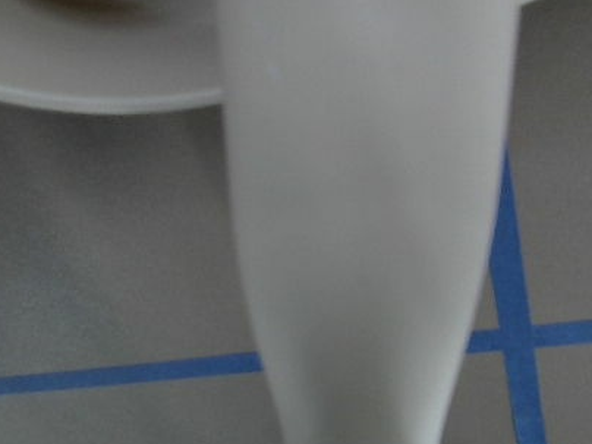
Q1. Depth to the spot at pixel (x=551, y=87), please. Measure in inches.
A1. 7 in

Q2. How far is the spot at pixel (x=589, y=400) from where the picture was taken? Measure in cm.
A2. 23 cm

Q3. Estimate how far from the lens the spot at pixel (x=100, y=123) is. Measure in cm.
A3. 20 cm

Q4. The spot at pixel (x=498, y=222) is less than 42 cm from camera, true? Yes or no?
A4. Yes

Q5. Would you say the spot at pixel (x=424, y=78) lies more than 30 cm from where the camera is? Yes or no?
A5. No

